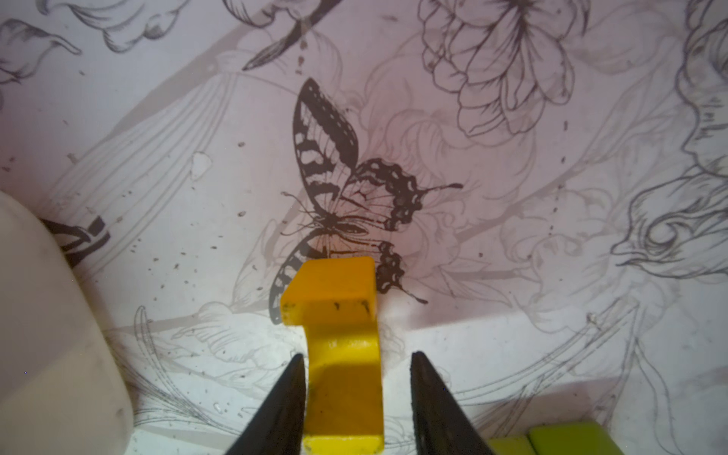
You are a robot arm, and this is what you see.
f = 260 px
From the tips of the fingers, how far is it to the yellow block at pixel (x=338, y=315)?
Around 3.0 cm to the yellow block at pixel (x=338, y=315).

